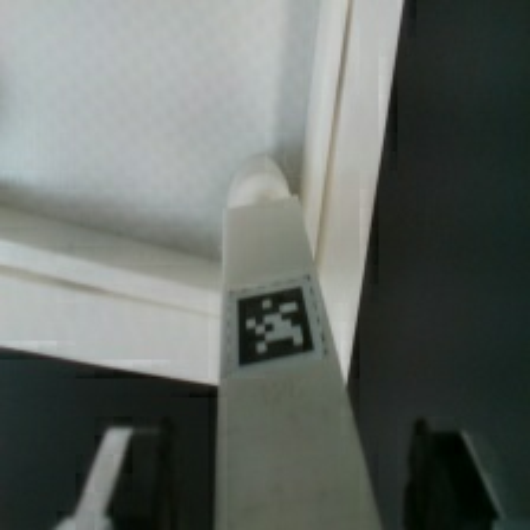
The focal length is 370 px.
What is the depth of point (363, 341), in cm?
21.8
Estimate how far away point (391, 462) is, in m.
0.24
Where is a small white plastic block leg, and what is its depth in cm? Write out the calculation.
Location: (261, 178)
Opposite edges: (231, 184), (283, 175)
Apparent size = √((283 − 231)² + (184 − 175)²) = 53 px
Real size ≈ 2.5 cm
Distance = focal length × real size ÷ apparent size = 370 × 2.5 ÷ 53 = 17.5 cm
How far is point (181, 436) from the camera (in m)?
0.22
